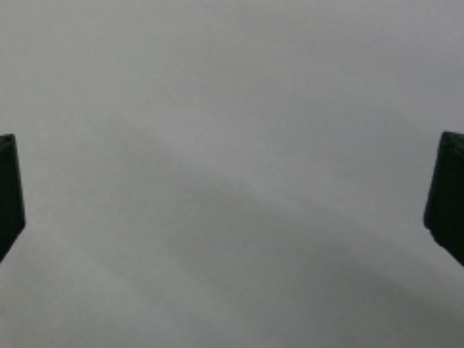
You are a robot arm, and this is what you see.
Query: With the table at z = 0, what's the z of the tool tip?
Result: To bring its tips level with the table, the hand must descend 0.029 m.
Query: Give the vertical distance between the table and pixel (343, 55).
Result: Pixel (343, 55) is 0.000 m above the table.
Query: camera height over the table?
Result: The lens's height over the table is 0.129 m.
